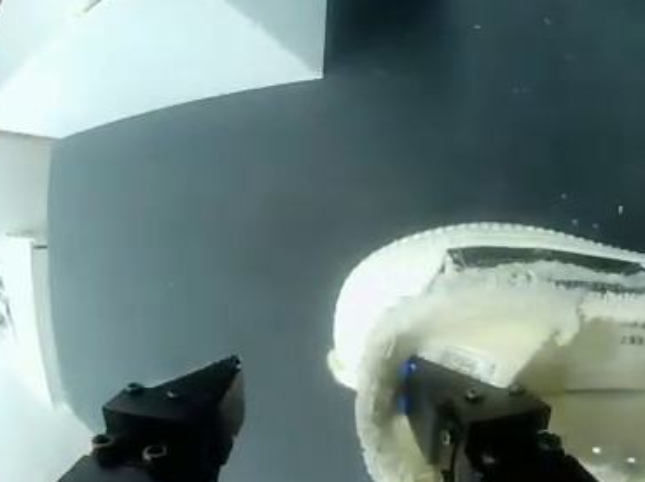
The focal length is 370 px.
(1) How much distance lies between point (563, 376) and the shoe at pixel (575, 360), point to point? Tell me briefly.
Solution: Measured in 3D, the distance from point (563, 376) to the shoe at pixel (575, 360) is 10 millimetres.
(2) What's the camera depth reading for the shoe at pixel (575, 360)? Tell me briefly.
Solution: In this image, the depth of the shoe at pixel (575, 360) is roughly 151 millimetres.
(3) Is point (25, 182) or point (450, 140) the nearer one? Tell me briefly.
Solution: Between point (25, 182) and point (450, 140), the one more in the foreground is point (450, 140).
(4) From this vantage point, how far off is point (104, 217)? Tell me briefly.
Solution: Point (104, 217) lies at roughly 331 millimetres from the camera.
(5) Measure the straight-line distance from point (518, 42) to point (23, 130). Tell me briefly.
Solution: The real-world distance between point (518, 42) and point (23, 130) is approximately 476 millimetres.
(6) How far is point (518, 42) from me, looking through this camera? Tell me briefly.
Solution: Along the camera's viewing axis, point (518, 42) is 178 millimetres out.
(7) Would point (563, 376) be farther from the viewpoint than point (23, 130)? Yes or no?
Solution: No.
